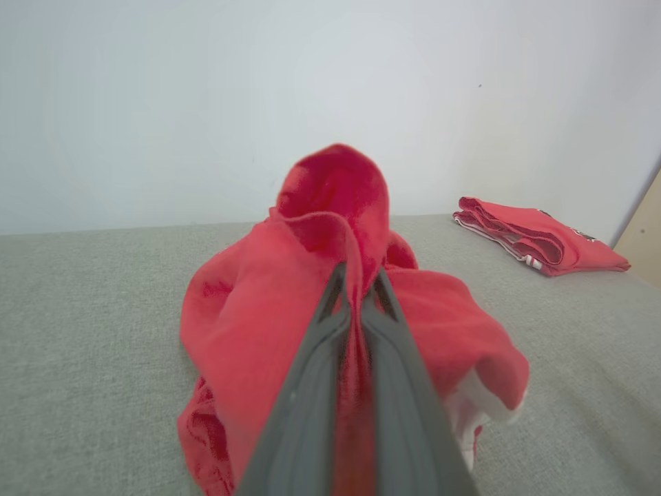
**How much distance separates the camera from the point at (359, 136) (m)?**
0.577 m

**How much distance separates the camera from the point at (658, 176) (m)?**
1.019 m

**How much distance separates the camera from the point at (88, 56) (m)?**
0.397 m

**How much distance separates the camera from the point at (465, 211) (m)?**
0.482 m

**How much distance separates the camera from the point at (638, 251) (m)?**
1.074 m

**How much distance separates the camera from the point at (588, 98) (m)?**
0.750 m

